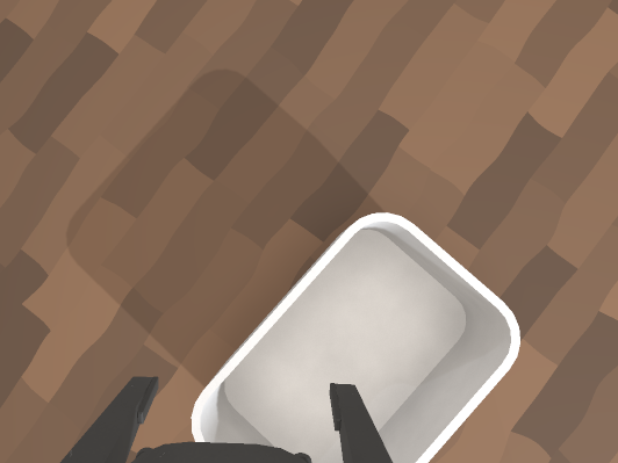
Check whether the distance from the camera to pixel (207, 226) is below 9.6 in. no
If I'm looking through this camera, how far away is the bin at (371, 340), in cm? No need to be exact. About 36 cm.
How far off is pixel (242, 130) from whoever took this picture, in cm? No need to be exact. I'd estimate 37 cm.
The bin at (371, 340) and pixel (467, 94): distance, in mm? 195 mm
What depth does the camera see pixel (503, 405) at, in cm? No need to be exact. I'd estimate 36 cm.
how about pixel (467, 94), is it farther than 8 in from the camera yes
